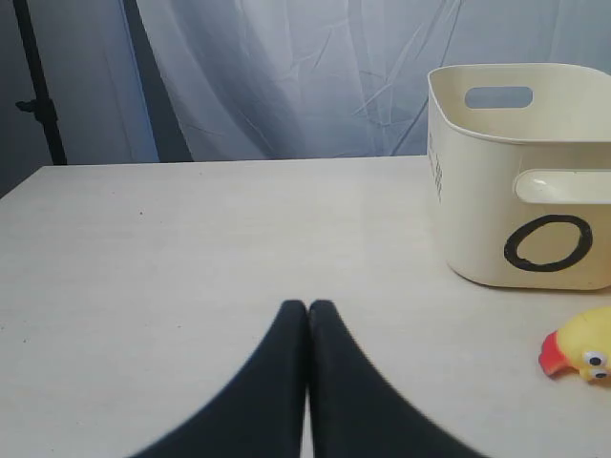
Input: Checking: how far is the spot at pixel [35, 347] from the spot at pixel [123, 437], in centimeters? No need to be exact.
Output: 13 centimeters
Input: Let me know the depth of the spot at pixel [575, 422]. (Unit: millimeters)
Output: 310 millimeters
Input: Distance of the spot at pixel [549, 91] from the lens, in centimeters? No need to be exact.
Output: 54 centimeters
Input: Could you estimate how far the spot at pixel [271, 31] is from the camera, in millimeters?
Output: 732 millimeters
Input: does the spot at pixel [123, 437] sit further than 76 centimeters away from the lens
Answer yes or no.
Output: no
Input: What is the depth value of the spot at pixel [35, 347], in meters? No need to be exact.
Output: 0.39 meters
